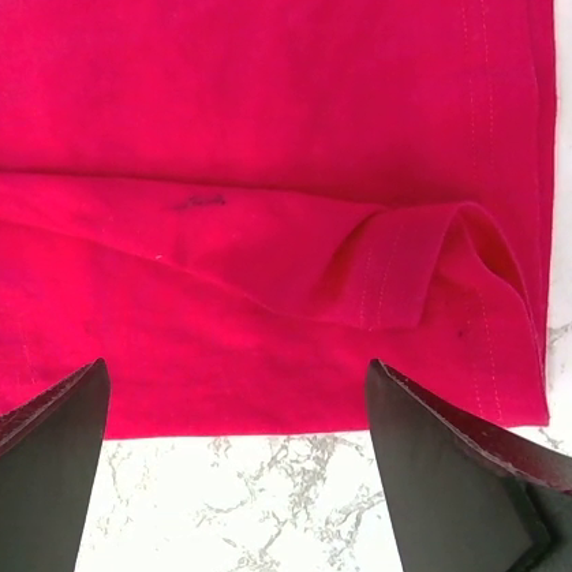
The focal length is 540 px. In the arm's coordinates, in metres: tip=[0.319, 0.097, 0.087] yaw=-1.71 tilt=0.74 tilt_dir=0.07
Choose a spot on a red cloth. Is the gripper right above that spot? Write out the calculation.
Red cloth: pixel (239, 189)
Where the gripper would land: (270, 329)
Offset right in the picture: about -0.012 m
Offset up in the picture: about 0.057 m
Picture right, in the arm's axes = (cos(yaw), sin(yaw)) = (cos(-1.71), sin(-1.71)) = (-0.139, -0.990)
Picture up, in the arm's axes = (-sin(yaw), cos(yaw)) = (0.990, -0.139)
Move = offset right * picture right + offset up * picture up = -0.012 * (-0.139, -0.990) + 0.057 * (0.990, -0.139) = (0.058, 0.004) m
New position = tip + move = (0.319, 0.097) + (0.058, 0.004) = (0.377, 0.101) m
Distance to move = sqrt(0.058^2 + 0.004^2) = 0.058 m
Lined up (within 0.02 m)? 0.058 >= 0.02, so no
